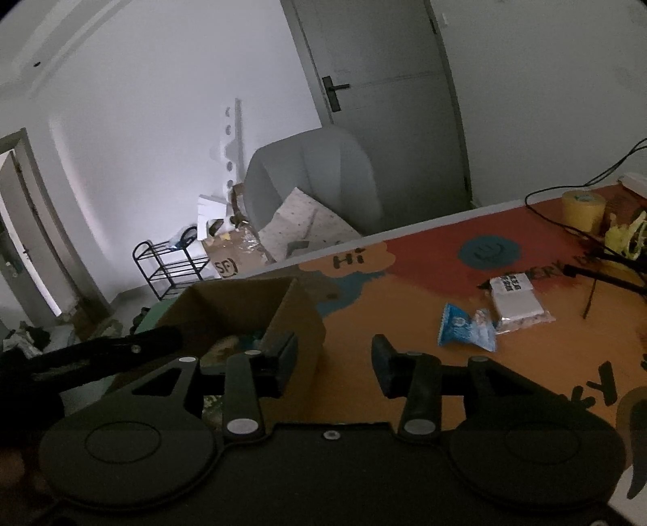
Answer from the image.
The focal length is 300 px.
From the look of it, the blue snack packet seen at x=467, y=326 is 0.261 m from the camera.
The distance between the lens and the yellow tape roll seen at x=582, y=211 is 0.323 m.
Pixel x=437, y=323 is at a depth of 0.313 m.
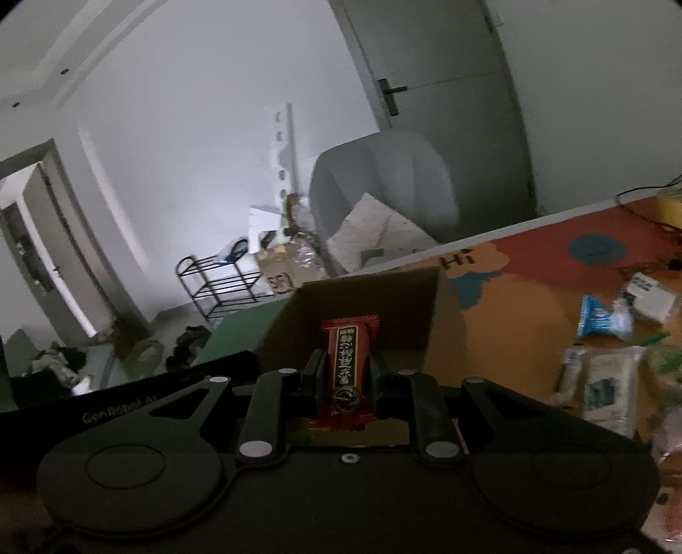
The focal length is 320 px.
From the look of it, the red bar seen at x=348, y=375 is 0.118 m from the camera.
The distance between the lens and pixel x=407, y=33 is 1.353 m.
Pixel x=118, y=58 is at a depth of 1.397 m.
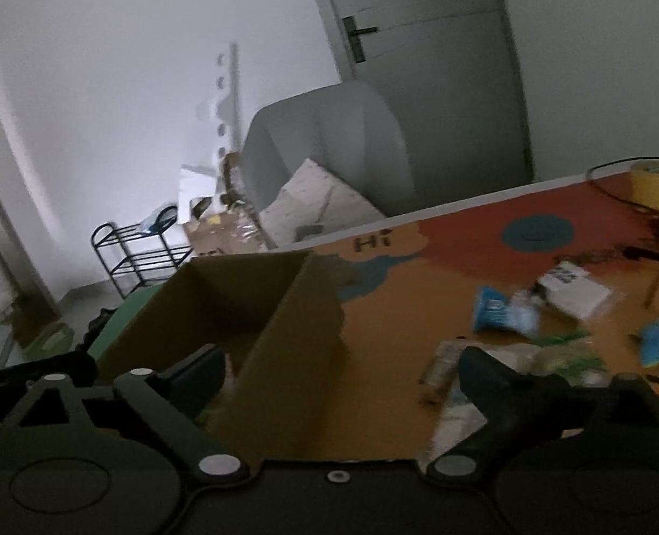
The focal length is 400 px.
From the look of it, the yellow tape roll seen at x=656, y=180 is 0.358 m from the camera.
The distance between the lens and pixel x=93, y=208 is 2.162 m.
The blue packet seen at x=499, y=309 is at a depth of 0.314 m.
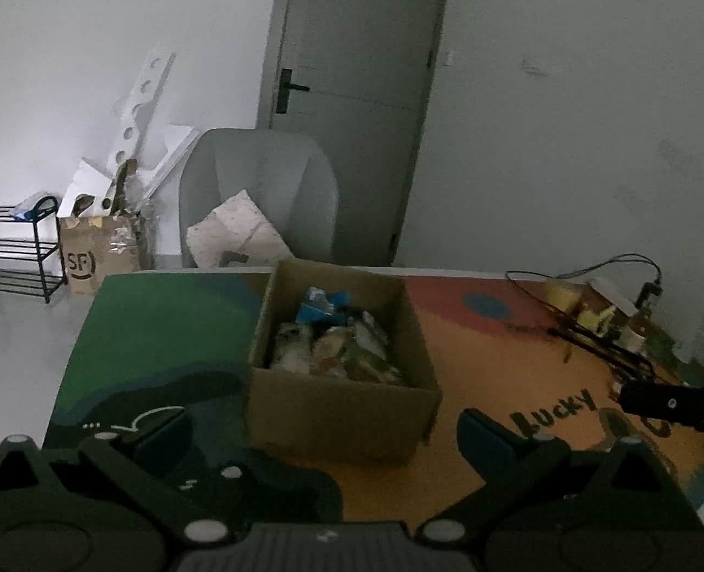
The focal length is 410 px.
From the look of it, pixel x=528, y=112 is 1.312 m from the camera.
The distance between the lens and the SF carton seen at x=98, y=262 is 1.580 m.
Pixel x=123, y=268 is at a depth of 1.633 m.
